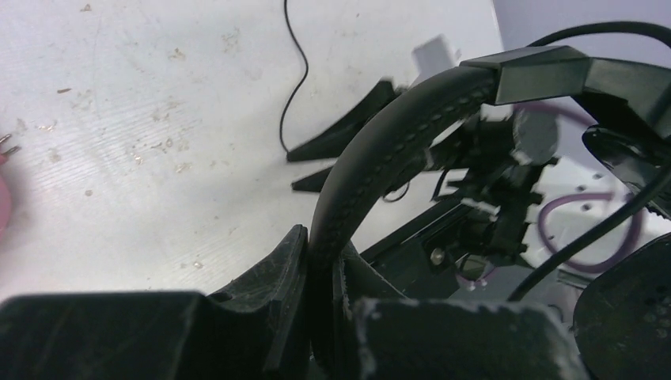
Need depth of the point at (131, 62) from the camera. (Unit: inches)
Around 15.1 in.
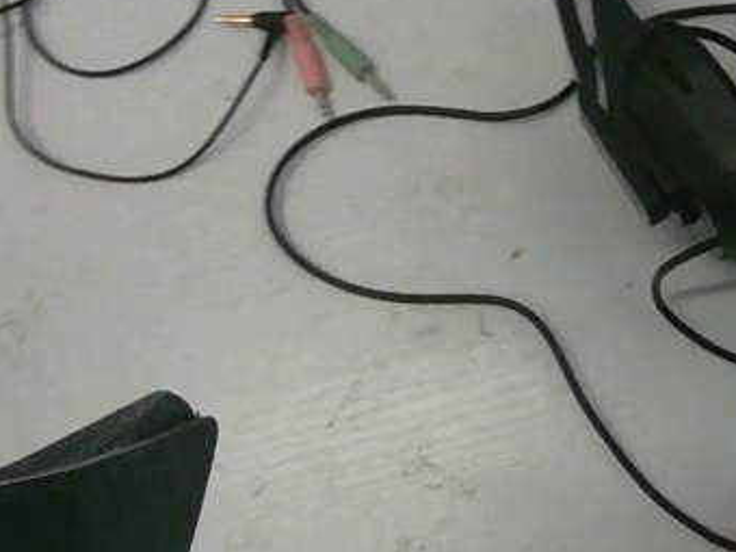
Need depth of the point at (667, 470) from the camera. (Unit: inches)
Around 12.4 in.
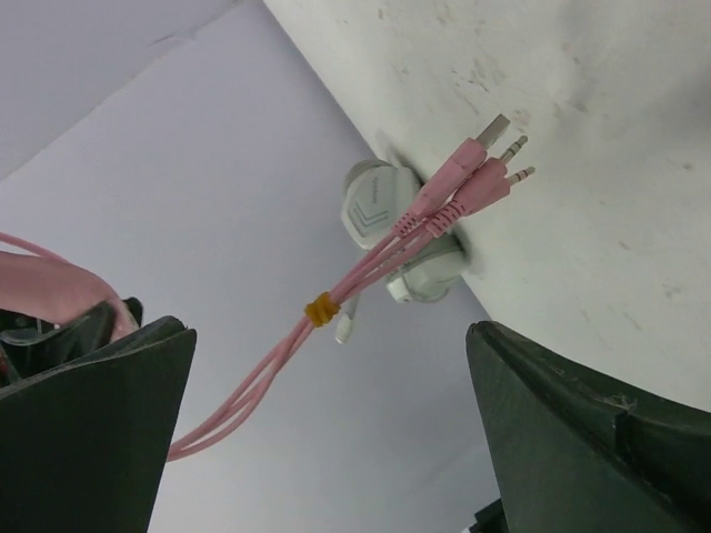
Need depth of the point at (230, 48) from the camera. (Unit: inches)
Around 30.0 in.
